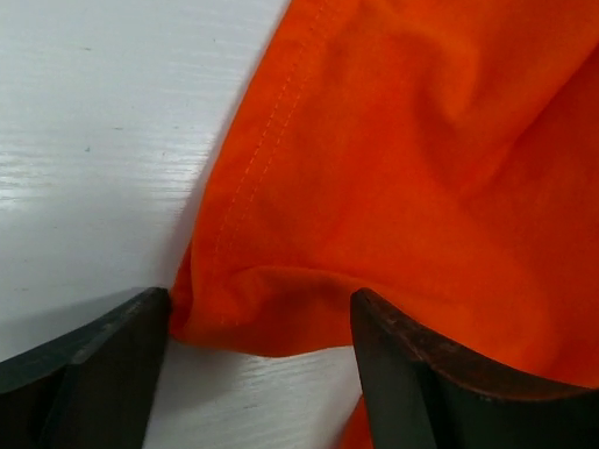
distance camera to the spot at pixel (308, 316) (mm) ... 158
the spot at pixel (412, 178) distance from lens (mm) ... 182
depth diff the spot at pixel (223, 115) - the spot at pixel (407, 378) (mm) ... 70
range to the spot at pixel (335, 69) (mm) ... 167
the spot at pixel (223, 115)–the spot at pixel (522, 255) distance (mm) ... 135
